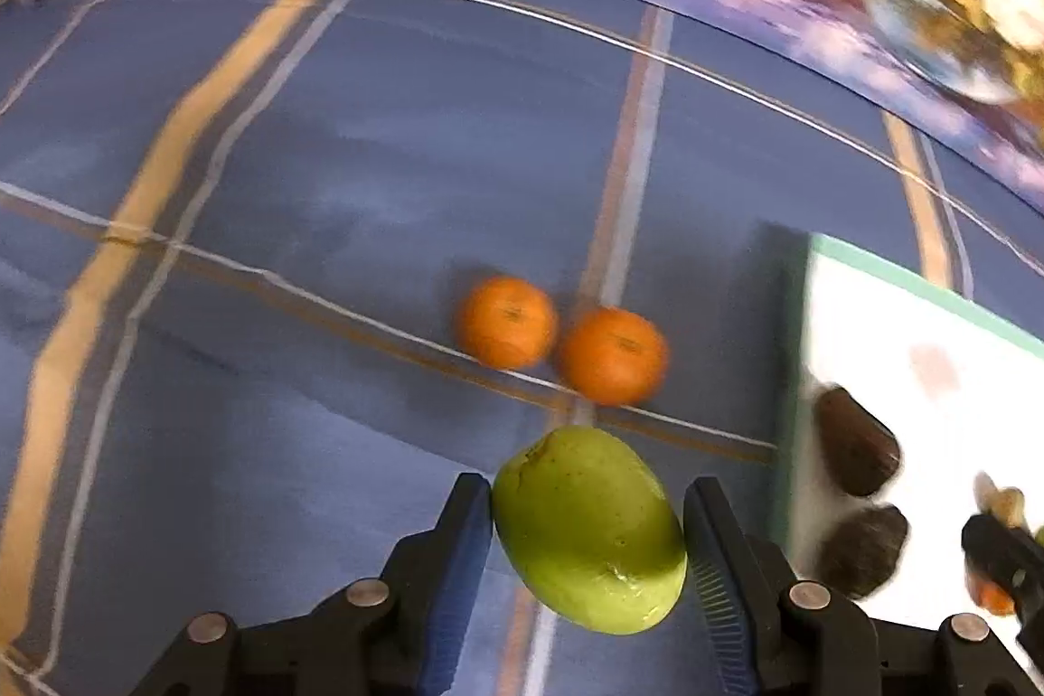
> Give your best guess for how wide the green fruit @ (x=589, y=531) is. Report lengths in mm. Answer in a sentence.
The green fruit @ (x=589, y=531) is approximately 35 millimeters in width.
> Tell me how far into the scene the green fruit @ (x=589, y=531) sits, measured from the camera. Report lengths in mm. Answer in a sentence.
The depth of the green fruit @ (x=589, y=531) is 101 millimeters.
